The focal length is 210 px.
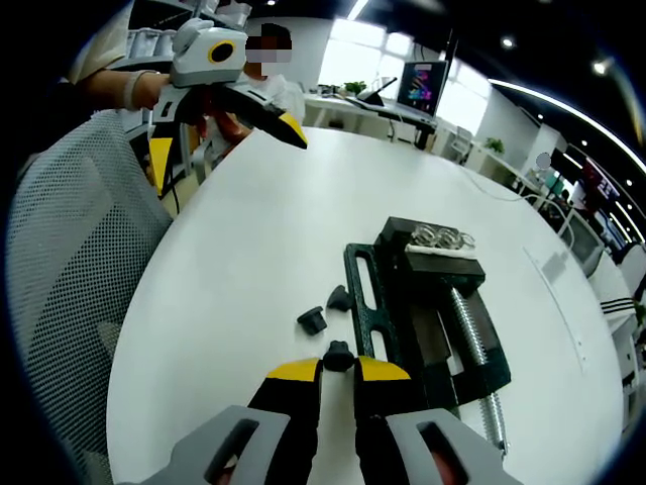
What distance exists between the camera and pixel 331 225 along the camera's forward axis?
0.715 ft

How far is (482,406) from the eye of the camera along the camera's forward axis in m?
0.079

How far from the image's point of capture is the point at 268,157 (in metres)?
0.323

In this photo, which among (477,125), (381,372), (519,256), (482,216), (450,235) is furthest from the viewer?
(477,125)

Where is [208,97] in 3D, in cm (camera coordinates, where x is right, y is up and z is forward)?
(-14.5, 18.4, 16.3)

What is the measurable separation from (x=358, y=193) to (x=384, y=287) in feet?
0.530

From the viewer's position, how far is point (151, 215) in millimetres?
160

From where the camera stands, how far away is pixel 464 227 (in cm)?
29.0

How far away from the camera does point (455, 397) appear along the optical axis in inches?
3.65

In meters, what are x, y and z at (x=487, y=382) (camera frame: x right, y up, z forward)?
(0.084, -0.069, 0.081)

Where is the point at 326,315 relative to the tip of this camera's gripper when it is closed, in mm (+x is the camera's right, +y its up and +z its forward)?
(-10, 21, 21)

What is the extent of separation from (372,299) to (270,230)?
113 millimetres

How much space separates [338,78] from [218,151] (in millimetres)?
3704

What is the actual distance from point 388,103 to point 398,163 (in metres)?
0.516

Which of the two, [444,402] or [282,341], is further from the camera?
[282,341]

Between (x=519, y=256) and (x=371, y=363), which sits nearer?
(x=371, y=363)

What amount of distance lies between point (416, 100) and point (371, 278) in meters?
0.821

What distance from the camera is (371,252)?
7.53 inches

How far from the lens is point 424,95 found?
565 mm

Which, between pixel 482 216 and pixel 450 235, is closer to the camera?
pixel 450 235

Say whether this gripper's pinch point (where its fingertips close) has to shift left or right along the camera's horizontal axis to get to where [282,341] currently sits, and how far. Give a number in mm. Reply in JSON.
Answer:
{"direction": "left", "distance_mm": 37}

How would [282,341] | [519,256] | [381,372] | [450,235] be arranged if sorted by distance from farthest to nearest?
1. [519,256]
2. [450,235]
3. [282,341]
4. [381,372]

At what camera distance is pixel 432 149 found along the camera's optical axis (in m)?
3.824

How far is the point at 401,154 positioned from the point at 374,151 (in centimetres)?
9.3

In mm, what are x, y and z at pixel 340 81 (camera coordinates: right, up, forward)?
(117, 3343, 3058)

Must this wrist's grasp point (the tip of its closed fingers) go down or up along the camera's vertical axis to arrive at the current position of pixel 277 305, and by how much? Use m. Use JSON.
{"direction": "up", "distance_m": 0.028}

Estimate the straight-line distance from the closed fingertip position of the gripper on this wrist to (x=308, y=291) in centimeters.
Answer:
5.4
